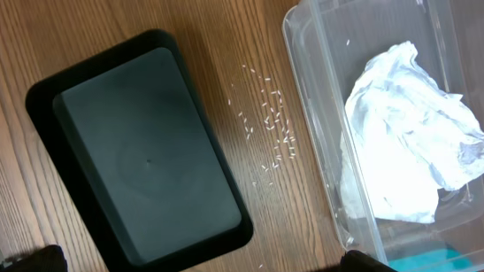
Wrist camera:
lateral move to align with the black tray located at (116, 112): Left: 0.11 m
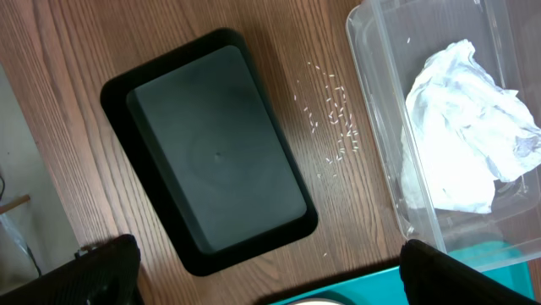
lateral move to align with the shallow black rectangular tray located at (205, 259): Left: 0.09 m
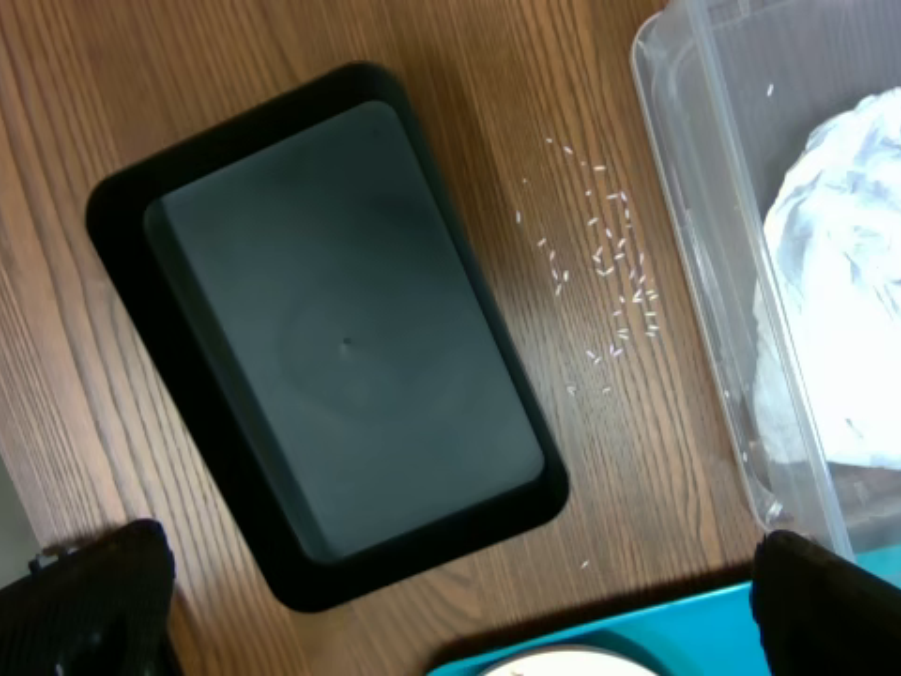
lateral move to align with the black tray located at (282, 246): Left: 0.11 m
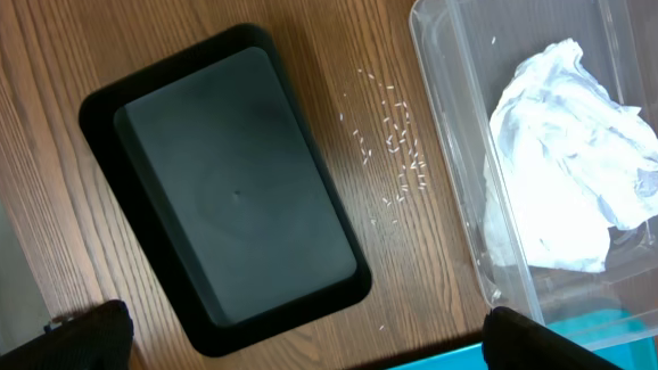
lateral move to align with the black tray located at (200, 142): Left: 0.11 m
